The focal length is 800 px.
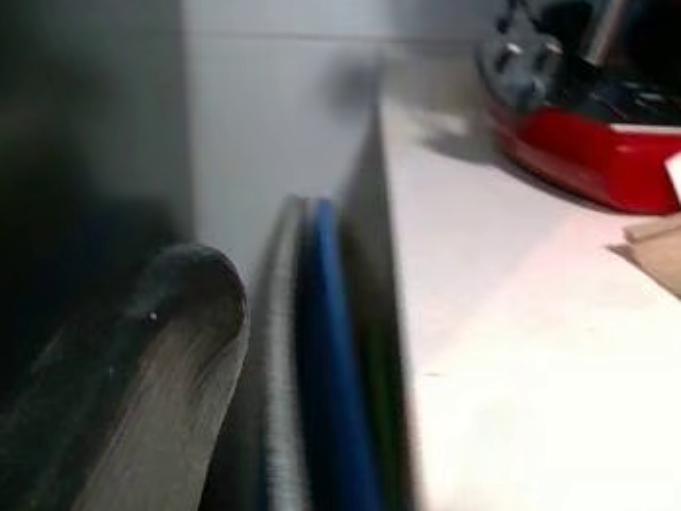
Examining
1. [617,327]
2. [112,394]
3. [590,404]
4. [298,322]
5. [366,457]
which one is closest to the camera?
[112,394]

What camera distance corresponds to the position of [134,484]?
2.78 inches

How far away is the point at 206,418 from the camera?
92 mm

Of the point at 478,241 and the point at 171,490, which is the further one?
the point at 478,241

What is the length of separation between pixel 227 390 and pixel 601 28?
340mm

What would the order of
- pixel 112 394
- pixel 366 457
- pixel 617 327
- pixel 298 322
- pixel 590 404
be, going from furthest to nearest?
pixel 298 322
pixel 366 457
pixel 617 327
pixel 590 404
pixel 112 394

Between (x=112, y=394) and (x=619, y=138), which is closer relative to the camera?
(x=112, y=394)

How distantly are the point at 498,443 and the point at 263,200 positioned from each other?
473 mm

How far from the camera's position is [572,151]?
0.405 meters

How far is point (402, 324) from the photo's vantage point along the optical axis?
297 millimetres

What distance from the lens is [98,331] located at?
0.077 metres

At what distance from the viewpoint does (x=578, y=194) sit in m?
0.416

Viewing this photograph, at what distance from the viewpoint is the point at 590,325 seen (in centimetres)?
29.2

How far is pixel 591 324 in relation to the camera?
0.964 feet

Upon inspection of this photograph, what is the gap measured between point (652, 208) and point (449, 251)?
0.378ft

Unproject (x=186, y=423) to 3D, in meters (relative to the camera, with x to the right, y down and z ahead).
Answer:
(-0.015, 0.017, 0.084)

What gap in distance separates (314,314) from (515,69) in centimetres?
18.8

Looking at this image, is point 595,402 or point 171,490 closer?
point 171,490

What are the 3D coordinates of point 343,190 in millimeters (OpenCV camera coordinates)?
(4, -54, 674)

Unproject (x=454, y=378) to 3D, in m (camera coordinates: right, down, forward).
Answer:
(0.038, 0.040, 0.261)

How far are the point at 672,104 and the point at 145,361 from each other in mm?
439

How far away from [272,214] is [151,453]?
0.607 m

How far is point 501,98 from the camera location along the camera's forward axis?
0.426 meters
